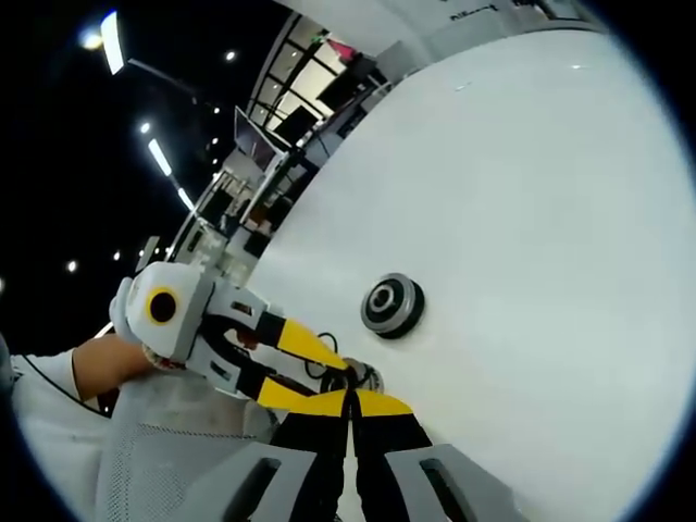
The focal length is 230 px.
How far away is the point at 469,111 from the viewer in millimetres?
225

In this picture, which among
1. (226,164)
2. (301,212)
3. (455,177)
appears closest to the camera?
(455,177)

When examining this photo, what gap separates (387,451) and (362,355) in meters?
0.105

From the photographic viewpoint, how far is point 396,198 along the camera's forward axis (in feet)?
0.787

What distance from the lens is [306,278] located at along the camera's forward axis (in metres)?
0.297

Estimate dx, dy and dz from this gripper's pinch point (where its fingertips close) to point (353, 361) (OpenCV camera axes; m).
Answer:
(-0.002, -0.007, 0.015)

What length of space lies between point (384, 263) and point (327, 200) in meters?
0.260

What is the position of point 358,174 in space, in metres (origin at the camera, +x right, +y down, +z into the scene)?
(0.013, -0.175, 0.371)

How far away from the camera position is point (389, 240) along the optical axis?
0.208 m

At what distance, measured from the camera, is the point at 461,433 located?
84mm

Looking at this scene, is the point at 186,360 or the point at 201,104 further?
the point at 201,104

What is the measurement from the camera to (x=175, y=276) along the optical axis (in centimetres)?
13.4

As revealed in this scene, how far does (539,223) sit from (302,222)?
0.415 meters

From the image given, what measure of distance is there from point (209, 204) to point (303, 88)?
2.320 metres

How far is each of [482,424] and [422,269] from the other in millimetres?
113

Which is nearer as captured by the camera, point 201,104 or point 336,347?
point 336,347

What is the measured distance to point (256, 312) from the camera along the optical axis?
0.151 metres

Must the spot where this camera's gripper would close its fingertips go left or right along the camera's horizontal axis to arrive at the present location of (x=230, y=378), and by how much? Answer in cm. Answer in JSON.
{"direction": "left", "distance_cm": 9.2}

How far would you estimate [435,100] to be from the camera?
329 mm

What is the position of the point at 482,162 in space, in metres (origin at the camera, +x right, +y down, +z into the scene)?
(0.119, -0.103, 0.166)

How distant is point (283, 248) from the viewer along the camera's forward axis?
0.456 m

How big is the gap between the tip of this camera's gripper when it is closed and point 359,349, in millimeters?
41

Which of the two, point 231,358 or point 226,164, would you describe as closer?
point 231,358

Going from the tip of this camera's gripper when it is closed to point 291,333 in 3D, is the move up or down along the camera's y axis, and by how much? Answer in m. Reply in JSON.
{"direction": "up", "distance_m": 0.025}

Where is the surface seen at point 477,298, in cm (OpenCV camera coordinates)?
(7.3, 1.3, 11.8)

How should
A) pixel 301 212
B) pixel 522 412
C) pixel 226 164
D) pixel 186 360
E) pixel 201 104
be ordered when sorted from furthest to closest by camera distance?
pixel 226 164 > pixel 201 104 > pixel 301 212 > pixel 186 360 > pixel 522 412
